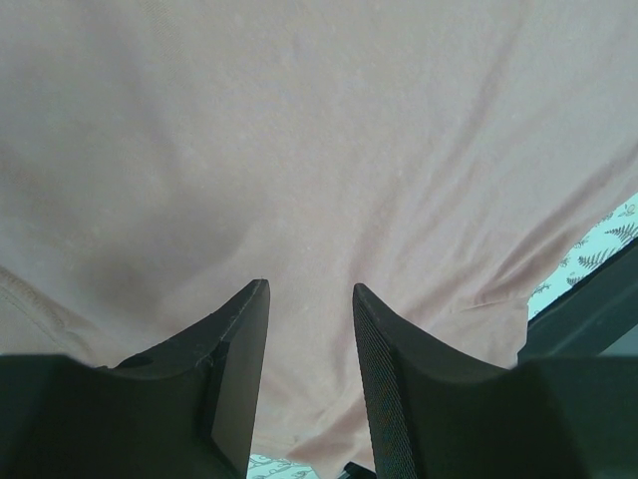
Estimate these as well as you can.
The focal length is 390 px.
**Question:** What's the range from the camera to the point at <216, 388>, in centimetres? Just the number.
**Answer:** 7.3

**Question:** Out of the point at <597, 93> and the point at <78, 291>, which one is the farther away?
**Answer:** point at <597, 93>

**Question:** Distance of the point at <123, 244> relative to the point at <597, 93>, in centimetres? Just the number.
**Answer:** 28.9

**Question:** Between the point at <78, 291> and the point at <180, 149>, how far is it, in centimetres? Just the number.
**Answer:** 8.2

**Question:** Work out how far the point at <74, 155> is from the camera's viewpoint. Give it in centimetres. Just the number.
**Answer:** 15.3

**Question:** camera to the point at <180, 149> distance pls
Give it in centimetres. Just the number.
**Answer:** 16.7

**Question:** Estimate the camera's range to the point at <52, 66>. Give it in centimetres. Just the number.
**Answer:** 13.9

